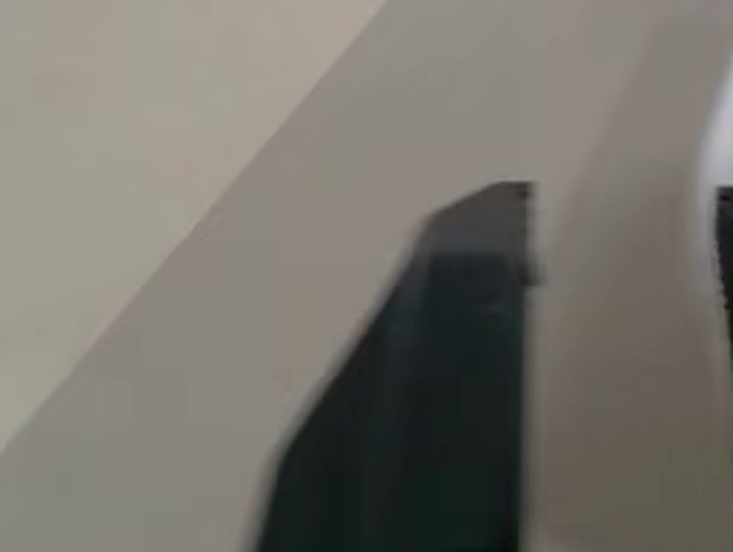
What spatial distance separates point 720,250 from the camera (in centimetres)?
9.4

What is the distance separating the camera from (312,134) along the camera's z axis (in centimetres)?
35.3

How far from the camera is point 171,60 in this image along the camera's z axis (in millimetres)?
406

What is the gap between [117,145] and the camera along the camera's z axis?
37.0 cm

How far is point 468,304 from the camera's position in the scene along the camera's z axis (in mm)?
78

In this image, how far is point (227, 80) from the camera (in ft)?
1.270

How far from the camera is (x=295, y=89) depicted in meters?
0.376

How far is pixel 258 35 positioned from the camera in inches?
16.06
